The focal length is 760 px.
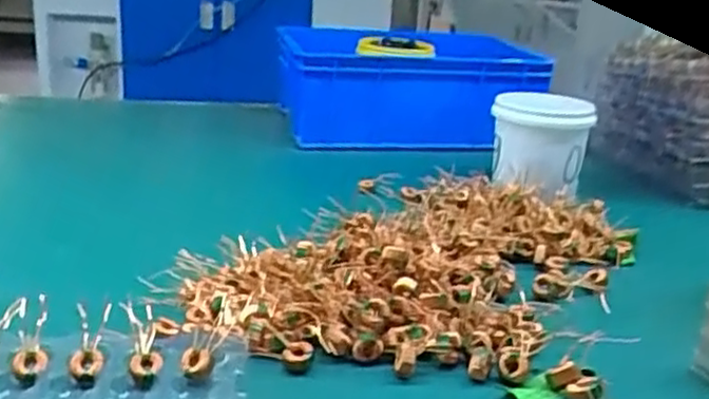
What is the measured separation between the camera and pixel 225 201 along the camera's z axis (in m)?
1.351

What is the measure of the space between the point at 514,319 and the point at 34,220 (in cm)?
121.0

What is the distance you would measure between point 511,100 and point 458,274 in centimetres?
36.3

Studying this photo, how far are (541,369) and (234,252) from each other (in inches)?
10.53

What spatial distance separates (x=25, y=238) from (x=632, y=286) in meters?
1.231

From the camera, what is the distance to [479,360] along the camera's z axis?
52.7 cm

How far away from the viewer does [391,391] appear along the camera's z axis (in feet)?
1.693

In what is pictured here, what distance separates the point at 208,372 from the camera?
1.629 ft

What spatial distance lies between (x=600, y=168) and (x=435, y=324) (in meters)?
0.692

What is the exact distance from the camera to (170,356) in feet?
1.653

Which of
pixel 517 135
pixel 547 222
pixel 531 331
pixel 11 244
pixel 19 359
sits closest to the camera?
pixel 19 359

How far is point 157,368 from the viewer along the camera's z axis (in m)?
0.494

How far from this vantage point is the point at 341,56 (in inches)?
41.06

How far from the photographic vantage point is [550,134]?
913 millimetres

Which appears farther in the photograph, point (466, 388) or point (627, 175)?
point (627, 175)

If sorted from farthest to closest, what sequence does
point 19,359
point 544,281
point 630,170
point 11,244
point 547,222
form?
1. point 11,244
2. point 630,170
3. point 547,222
4. point 544,281
5. point 19,359

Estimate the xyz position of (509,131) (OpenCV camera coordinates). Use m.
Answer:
(0.189, -0.083, 0.927)

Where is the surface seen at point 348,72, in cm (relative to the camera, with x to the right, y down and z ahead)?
(-0.8, -18.3, 109.2)

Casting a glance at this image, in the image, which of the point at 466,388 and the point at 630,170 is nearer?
the point at 466,388

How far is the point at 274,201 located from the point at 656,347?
2.658ft

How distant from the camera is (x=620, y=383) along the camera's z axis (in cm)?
51.3

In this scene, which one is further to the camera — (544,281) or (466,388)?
(544,281)

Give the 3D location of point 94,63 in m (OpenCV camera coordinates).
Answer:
(-0.877, -0.457, 2.560)
